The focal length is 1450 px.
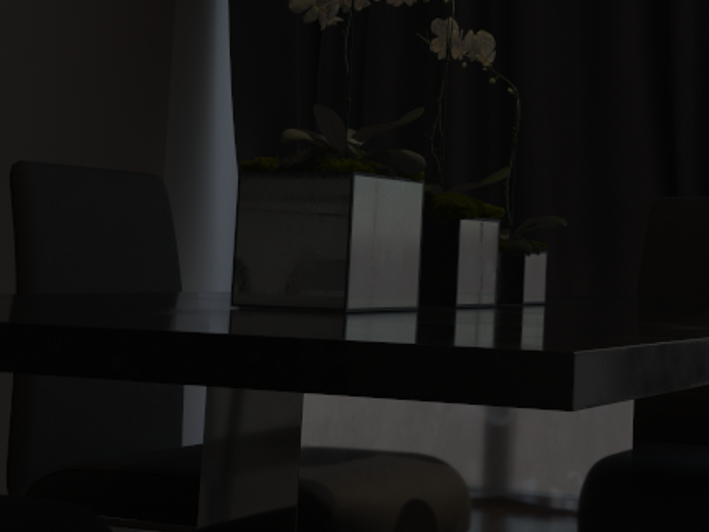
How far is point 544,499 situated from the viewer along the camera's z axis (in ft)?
6.65

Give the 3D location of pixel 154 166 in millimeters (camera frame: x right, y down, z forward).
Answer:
(-618, -323, 4837)

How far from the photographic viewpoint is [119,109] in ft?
15.3

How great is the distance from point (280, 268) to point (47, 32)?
291cm

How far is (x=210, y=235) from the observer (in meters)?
5.13

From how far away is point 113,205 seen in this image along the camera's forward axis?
9.00 ft

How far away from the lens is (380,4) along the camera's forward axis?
4722 millimetres

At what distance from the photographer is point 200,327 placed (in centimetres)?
123

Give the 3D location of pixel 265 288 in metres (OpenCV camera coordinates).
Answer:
(-0.09, 0.02, 1.66)

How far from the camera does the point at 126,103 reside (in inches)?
185

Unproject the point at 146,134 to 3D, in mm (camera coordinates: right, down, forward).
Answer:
(-639, -418, 4792)

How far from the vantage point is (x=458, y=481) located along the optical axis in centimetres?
182

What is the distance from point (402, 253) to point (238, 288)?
0.59 ft

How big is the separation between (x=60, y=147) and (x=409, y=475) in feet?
9.61

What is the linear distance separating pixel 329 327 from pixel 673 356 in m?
0.29

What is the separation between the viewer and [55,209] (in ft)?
8.62

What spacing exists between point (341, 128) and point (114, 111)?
3079mm

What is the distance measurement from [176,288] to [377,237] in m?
1.26
